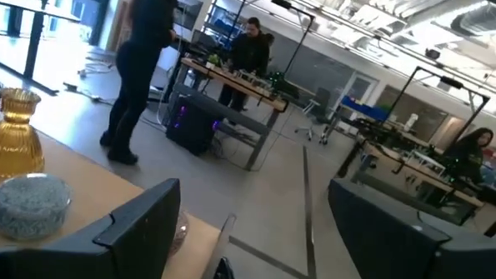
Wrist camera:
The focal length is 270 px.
is the gripper right of the amber candle stick holder near (7, 156)
1) No
2) Yes
-> 2
How much approach distance remains between the fingertips and the amber candle stick holder near (7, 156)?
1) 18.4 cm
2) 35.3 cm
-> 1
